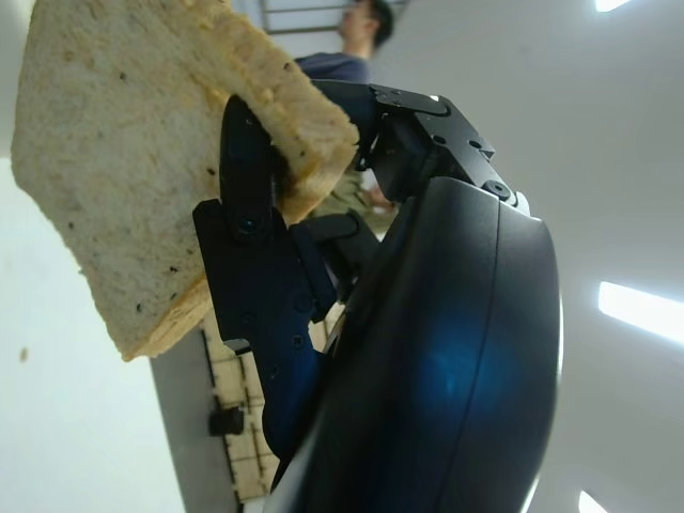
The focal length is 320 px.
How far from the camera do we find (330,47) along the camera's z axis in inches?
185.16

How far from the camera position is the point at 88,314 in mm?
432

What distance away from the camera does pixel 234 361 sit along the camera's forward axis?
2.794 m

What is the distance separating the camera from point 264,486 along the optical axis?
3112 millimetres

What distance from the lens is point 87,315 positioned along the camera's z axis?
42.9 centimetres
